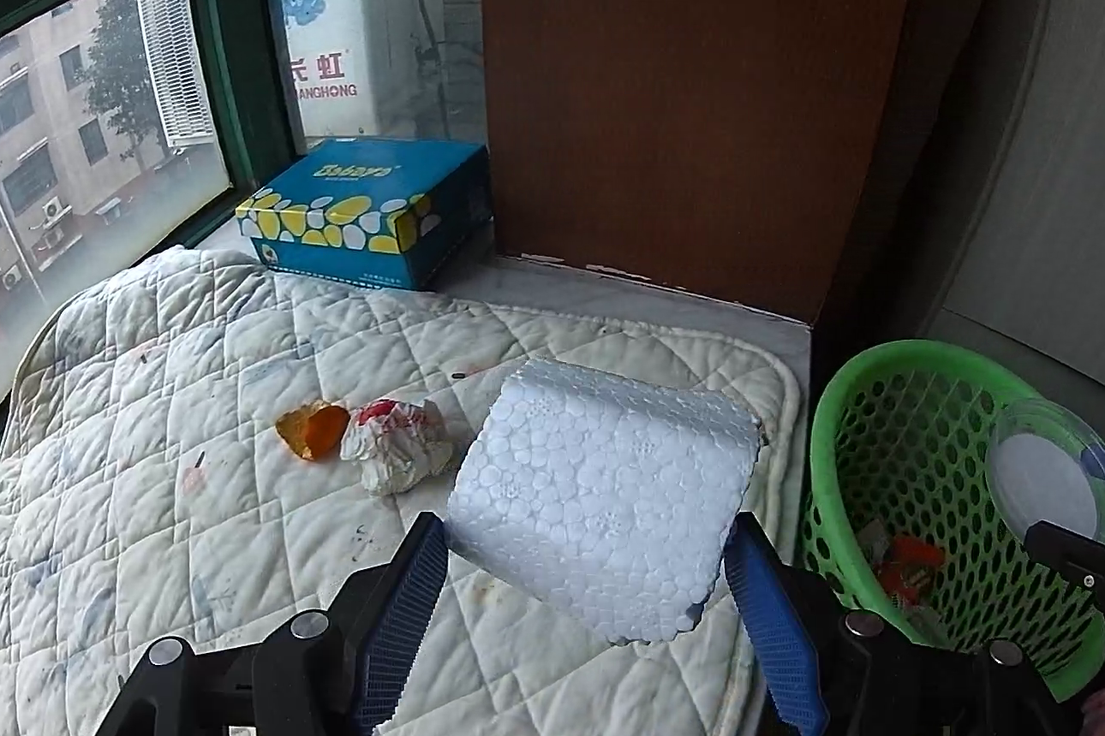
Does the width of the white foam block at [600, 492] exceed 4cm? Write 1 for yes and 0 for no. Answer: 1
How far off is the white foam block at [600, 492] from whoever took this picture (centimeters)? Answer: Maybe 11.0cm.
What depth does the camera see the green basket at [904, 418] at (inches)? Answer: Roughly 14.5in.
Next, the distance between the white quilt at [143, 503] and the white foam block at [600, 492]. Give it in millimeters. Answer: My estimate is 384mm.
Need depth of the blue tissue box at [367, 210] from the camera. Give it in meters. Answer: 0.393m from the camera.
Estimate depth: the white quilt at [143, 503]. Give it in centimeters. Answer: That's 28.7cm.
